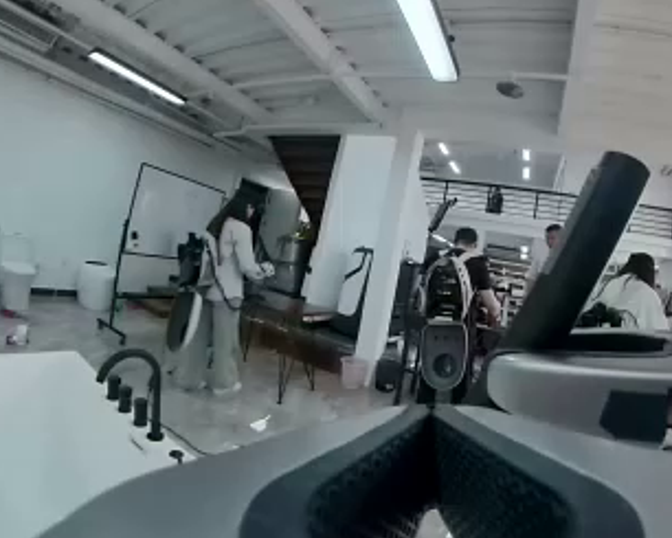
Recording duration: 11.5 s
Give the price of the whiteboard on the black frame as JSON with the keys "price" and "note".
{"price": null, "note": "The price can't be told from the photo."}
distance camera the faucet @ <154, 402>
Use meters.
about 0.98 m
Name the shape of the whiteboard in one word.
Rectangular
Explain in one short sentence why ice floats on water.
Ice floats because it is less dense than liquid water.
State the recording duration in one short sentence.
The recording duration is 11.5 s.
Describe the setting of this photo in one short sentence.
It is a large indoor workspace with white walls and several people in it.
